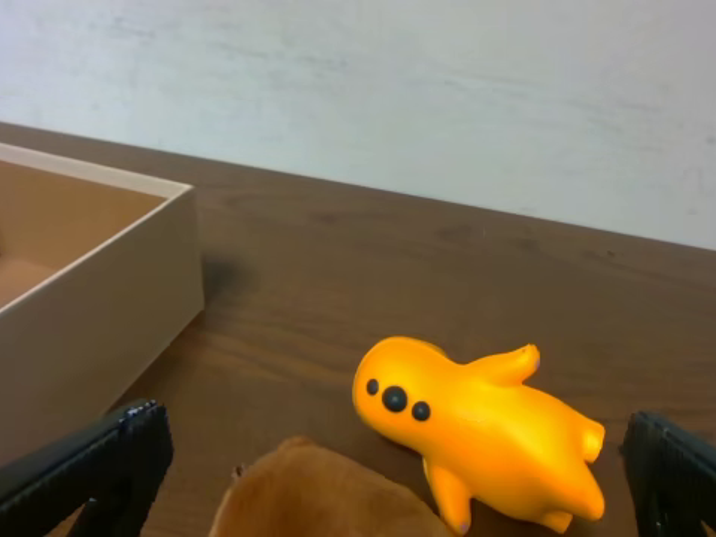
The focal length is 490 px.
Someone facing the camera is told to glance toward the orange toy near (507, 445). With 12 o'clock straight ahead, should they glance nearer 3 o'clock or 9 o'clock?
9 o'clock.
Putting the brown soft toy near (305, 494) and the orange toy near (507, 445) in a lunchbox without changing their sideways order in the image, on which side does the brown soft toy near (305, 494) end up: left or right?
Left.
